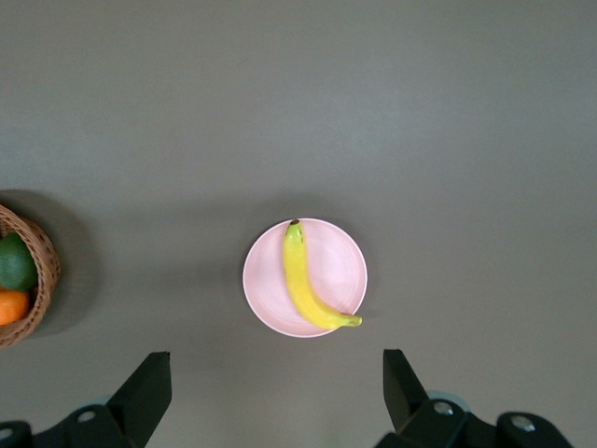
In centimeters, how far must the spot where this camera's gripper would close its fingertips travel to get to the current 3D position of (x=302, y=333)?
44.6

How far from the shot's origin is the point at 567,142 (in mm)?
557

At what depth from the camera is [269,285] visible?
59.2 centimetres

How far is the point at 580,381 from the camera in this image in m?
0.627

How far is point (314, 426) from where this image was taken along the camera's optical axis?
0.643 metres

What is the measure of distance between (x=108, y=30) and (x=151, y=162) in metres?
0.201

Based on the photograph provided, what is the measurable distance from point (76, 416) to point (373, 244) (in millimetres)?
518

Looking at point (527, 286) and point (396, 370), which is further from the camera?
point (527, 286)

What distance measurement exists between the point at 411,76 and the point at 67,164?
0.549 metres

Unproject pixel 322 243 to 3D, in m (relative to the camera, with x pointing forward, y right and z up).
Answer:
(0.581, 0.034, -0.028)

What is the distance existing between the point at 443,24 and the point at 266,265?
0.452 metres

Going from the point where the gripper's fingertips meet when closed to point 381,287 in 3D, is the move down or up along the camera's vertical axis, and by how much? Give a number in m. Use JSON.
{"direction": "down", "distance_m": 0.042}

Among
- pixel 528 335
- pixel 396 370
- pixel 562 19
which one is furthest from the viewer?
pixel 528 335

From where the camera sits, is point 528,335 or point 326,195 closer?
point 326,195

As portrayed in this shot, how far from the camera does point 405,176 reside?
0.567 m

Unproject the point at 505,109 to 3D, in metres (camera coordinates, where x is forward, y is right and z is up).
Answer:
(0.549, 0.313, 0.178)

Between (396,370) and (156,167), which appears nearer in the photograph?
(396,370)

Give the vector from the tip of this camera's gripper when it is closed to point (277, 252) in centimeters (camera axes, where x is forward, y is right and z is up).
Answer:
(41.8, -2.7, 1.6)

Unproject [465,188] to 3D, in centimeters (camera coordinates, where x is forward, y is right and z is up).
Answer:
(57.0, 26.0, 5.9)

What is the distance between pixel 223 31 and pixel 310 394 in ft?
1.993

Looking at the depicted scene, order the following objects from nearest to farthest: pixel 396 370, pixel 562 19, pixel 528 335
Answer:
pixel 396 370, pixel 562 19, pixel 528 335

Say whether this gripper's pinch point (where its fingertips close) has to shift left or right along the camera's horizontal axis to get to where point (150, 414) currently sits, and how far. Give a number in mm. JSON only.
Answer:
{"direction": "left", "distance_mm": 44}

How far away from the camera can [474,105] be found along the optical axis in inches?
21.55

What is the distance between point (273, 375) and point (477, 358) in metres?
0.354

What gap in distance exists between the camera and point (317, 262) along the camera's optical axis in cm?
58.7

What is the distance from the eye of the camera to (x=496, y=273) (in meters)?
0.594

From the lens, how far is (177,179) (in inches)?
22.33
